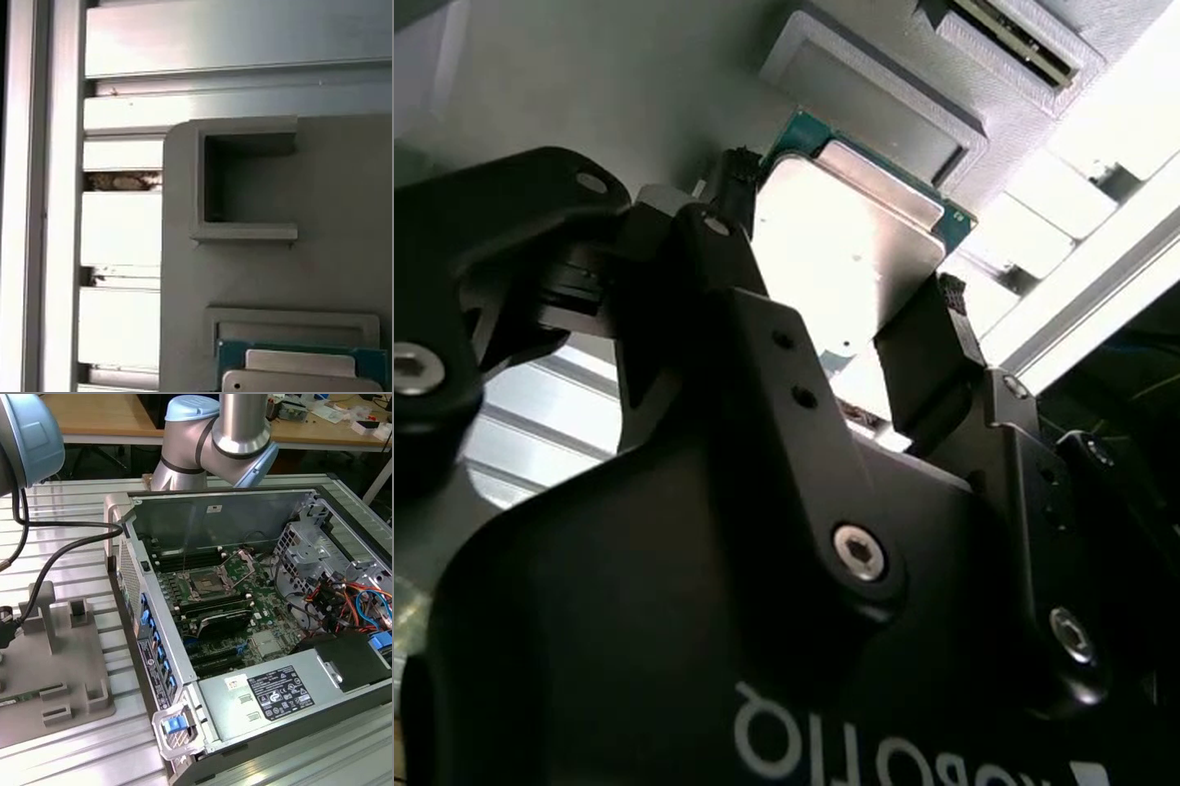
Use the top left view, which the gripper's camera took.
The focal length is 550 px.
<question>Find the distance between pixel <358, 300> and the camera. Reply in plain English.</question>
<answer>Pixel <358, 300> has a depth from the camera of 19.0 cm.</answer>
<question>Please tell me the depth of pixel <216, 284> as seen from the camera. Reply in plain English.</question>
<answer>Pixel <216, 284> sits 19.8 cm from the camera.</answer>
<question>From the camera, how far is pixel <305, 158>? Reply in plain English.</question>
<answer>The scene depth at pixel <305, 158> is 20.0 cm.</answer>
